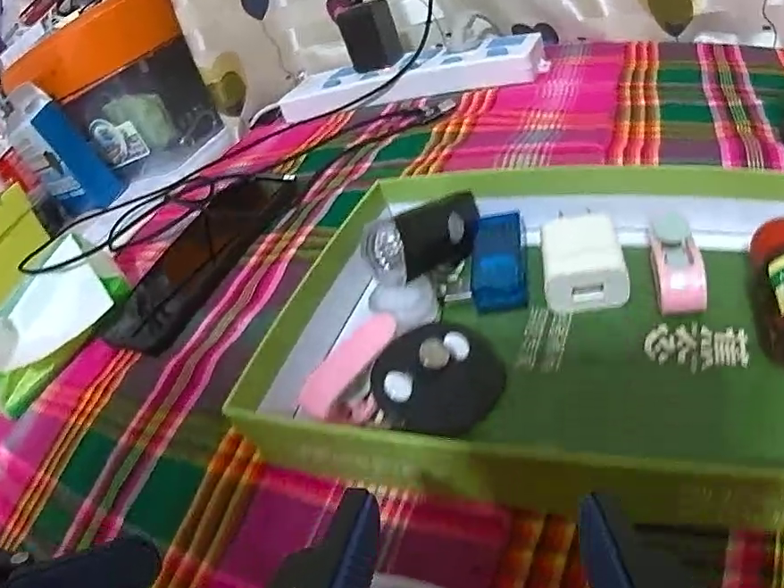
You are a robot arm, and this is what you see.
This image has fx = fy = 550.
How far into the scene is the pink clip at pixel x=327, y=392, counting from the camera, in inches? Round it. Measured from the camera, the pink clip at pixel x=327, y=392 is 7 in away.
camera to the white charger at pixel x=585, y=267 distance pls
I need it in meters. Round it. Along the camera's viewing axis, the white charger at pixel x=585, y=267 is 0.20 m out.
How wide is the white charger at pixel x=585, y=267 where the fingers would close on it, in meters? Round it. Edge to edge, the white charger at pixel x=585, y=267 spans 0.03 m.
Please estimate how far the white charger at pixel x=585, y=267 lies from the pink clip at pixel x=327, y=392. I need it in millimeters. Taking depth into account, the white charger at pixel x=585, y=267 and the pink clip at pixel x=327, y=392 are 106 mm apart.
